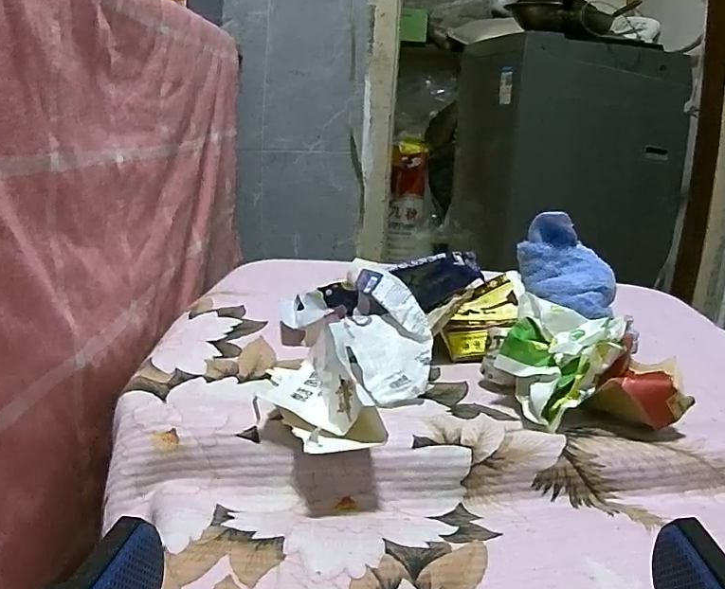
### Depth to point column 450, row 461, please. Answer in centimetres.
25.6

### Estimate how far from the lens point column 262, row 450 is. Answer in centimetres.
26.0

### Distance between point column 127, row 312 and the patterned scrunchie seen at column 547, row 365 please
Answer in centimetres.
no patterned scrunchie in view

### Which is nearer in depth, the blue cloth or point column 265, row 405?
point column 265, row 405

